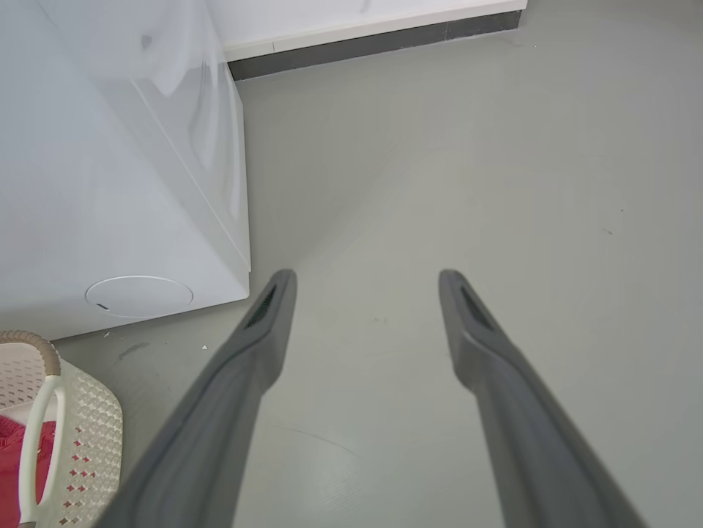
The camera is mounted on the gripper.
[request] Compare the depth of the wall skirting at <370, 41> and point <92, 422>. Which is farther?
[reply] The wall skirting at <370, 41>
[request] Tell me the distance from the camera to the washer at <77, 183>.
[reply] 287 millimetres
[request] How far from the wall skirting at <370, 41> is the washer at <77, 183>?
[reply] 743 millimetres
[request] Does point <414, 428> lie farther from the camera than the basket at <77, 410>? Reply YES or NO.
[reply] YES
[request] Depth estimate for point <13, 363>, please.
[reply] 401 millimetres
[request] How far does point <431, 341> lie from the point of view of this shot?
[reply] 487 millimetres
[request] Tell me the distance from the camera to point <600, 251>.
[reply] 534 millimetres
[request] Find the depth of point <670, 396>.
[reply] 423 millimetres
